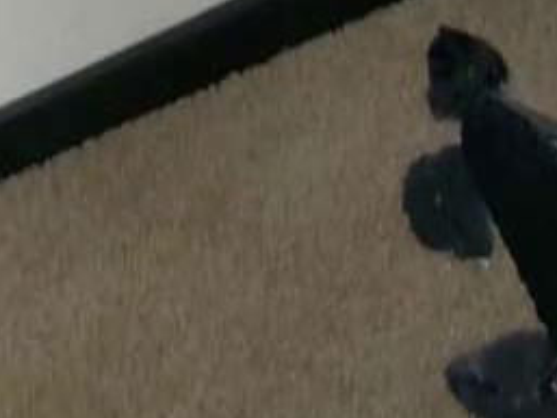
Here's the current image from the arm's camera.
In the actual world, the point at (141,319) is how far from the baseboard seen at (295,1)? Approx. 19.5 centimeters
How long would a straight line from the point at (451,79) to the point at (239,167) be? Approx. 14.3 centimeters
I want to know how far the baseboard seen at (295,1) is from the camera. Approx. 49.8 centimeters
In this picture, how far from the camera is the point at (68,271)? Approx. 47.5 centimeters
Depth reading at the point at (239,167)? Approx. 48.7 centimeters
